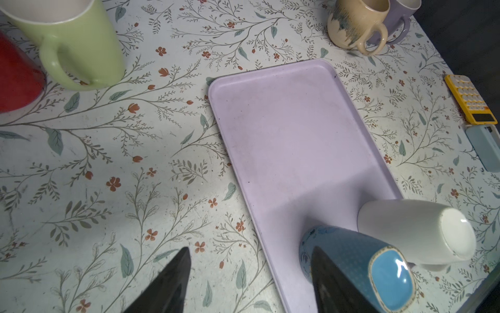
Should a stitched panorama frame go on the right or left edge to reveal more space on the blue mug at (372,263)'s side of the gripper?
right

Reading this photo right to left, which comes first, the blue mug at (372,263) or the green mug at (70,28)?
the blue mug

